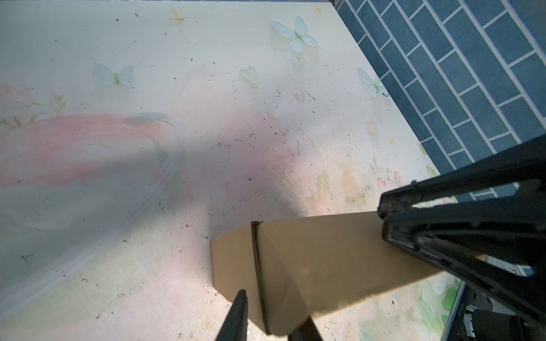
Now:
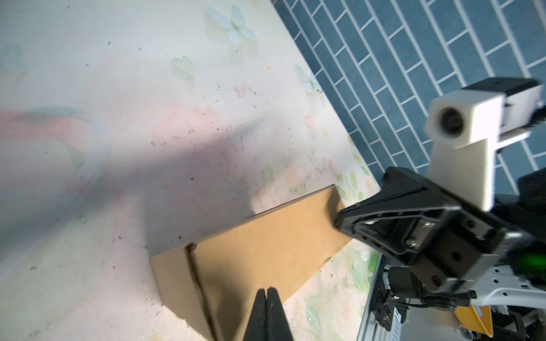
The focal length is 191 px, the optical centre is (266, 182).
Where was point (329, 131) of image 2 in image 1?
[395, 139]
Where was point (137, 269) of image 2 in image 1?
[198, 256]
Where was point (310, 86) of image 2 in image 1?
[374, 90]
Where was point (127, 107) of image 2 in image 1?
[201, 112]
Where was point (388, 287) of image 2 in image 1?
[472, 334]
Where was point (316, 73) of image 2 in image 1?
[381, 76]
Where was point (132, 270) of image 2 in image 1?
[194, 257]
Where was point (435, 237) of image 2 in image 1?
moved
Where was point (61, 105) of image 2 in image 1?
[155, 111]
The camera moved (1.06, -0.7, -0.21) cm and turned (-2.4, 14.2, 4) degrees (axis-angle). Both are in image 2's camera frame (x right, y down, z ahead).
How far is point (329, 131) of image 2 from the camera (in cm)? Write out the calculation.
Same point in image 1: (395, 139)
Lens distortion: small
Without the rotation = (395, 139) rotated by (2.4, -14.2, -4) degrees = (333, 130)
Parallax in x = 333 - 329 = 4 px, too small to triangulate
Depth by eye: about 52.5 cm
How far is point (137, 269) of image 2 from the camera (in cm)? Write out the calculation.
Same point in image 1: (198, 256)
Lens distortion: small, but non-square pixels can throw off triangulation
Depth by eye: about 20.1 cm
